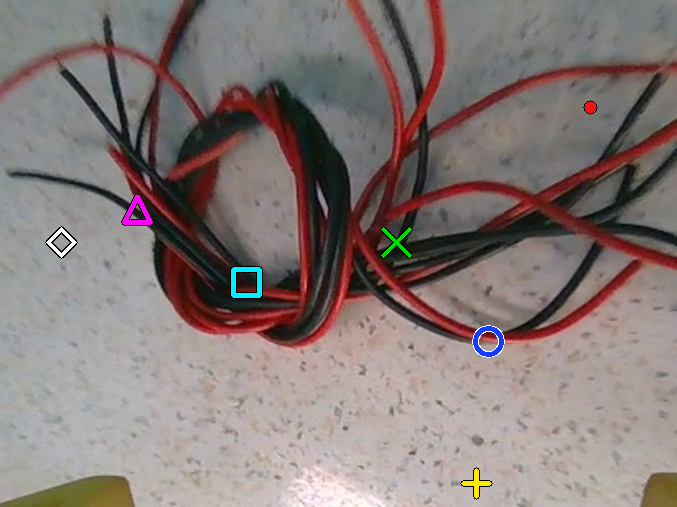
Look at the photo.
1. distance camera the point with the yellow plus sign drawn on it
20.1 centimeters.
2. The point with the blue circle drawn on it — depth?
19.6 centimeters.
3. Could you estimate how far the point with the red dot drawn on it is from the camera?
19.5 centimeters.
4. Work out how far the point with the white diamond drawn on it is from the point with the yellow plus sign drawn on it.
21.3 centimeters.
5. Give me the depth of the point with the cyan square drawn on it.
24.2 centimeters.
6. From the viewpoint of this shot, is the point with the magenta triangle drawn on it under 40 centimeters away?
Yes.
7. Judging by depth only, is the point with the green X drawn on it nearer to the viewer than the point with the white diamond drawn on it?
Yes.
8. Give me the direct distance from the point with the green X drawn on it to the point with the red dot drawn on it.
7.5 centimeters.
